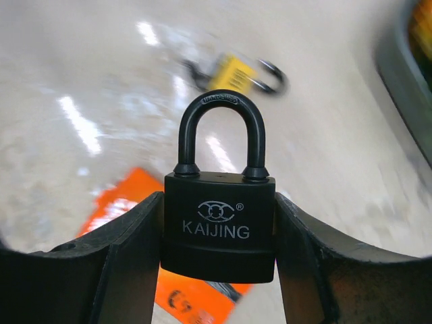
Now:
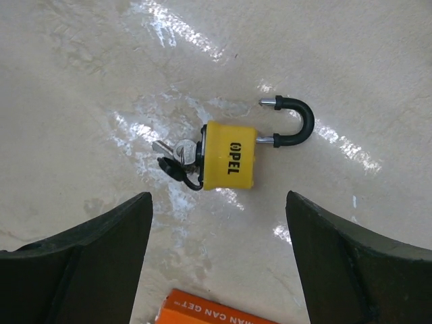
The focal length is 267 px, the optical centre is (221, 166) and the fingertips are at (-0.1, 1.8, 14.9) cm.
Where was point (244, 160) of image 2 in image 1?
[243, 84]
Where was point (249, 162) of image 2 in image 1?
[245, 87]
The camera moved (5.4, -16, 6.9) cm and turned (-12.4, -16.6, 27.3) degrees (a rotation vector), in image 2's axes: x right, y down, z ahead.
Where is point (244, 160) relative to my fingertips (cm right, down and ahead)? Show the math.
Same point in image 1: (243, 84)
Lens distortion: small
Corrected for the turn = (243, 84) rotated by (12.4, 16.6, -27.3) degrees = (266, -10)
Disparity in y = -10 - 160 = -170 px
Pixels from centre = -10 - 166 = -176 px
Depth = (focal length * move down - pixels from centre * move ahead) / disparity = (267 * (-16) - (-176) * 6.9) / (-170) = (-4272 - (-1214.4)) / (-170) = -3057.6 / (-170) = 18.0 cm
Right of the camera = (x - centre x) * depth / focal length = (244 - 221) * 18.0 / 267 = 1.6 cm
Down from the camera = (y - centre y) * depth / focal length = (160 - 166) * 18.0 / 267 = -0.4 cm
From the fingertips = (right, down, depth) - fingertips = (1.6, -0.4, 18.0) - (-0.1, 1.8, 14.9) = (1.7, -2.2, 3.1) cm
If I closed now, would that point be between the fingertips? no
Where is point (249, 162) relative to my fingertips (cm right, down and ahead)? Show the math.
Same point in image 1: (245, 87)
Lens distortion: small
Corrected for the turn = (245, 87) rotated by (12.4, 16.6, -27.3) degrees = (269, -8)
Disparity in y = -8 - 162 = -170 px
Pixels from centre = -8 - 166 = -174 px
Depth = (focal length * move down - pixels from centre * move ahead) / disparity = (267 * (-16) - (-174) * 6.9) / (-170) = (-4272 - (-1200.6)) / (-170) = -3071.4 / (-170) = 18.1 cm
Right of the camera = (x - centre x) * depth / focal length = (249 - 221) * 18.1 / 267 = 1.9 cm
Down from the camera = (y - centre y) * depth / focal length = (162 - 166) * 18.1 / 267 = -0.3 cm
From the fingertips = (right, down, depth) - fingertips = (1.9, -0.3, 18.1) - (-0.1, 1.8, 14.9) = (2.0, -2.1, 3.2) cm
If I closed now, would that point be between the fingertips? no
